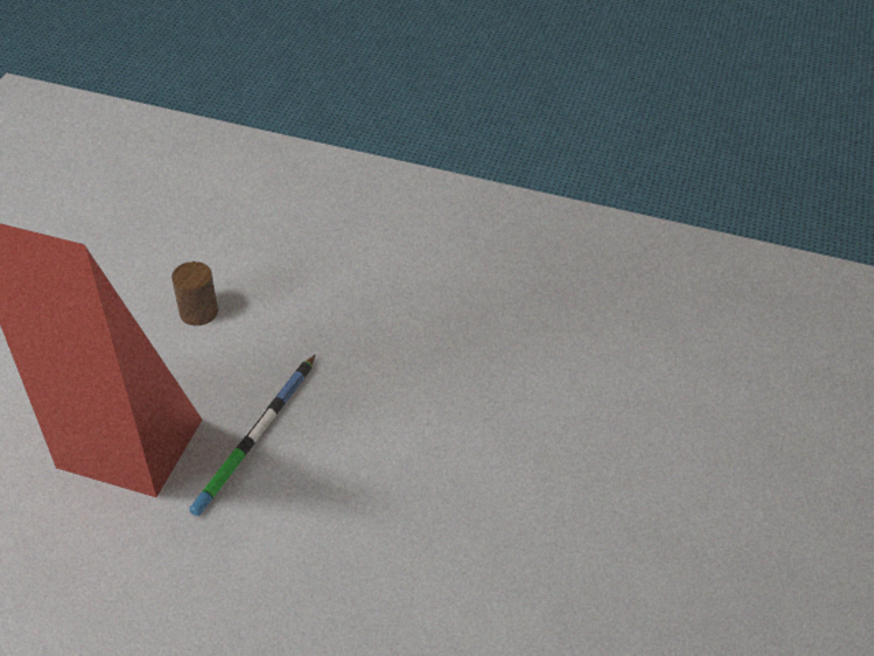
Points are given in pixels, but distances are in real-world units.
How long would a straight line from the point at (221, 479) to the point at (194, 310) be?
13.5 centimetres.
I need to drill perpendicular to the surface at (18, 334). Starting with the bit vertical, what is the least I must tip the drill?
90°.
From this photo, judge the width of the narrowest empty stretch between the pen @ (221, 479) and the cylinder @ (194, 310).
7.6 centimetres.
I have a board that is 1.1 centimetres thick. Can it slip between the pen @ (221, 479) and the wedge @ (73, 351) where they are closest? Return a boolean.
True
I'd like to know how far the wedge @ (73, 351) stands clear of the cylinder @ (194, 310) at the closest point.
7.1 centimetres.
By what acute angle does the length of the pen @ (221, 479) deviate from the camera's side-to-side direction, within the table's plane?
64°.
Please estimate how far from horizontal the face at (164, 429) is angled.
90°.
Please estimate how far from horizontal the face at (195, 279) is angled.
1°.
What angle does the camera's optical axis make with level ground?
47°.
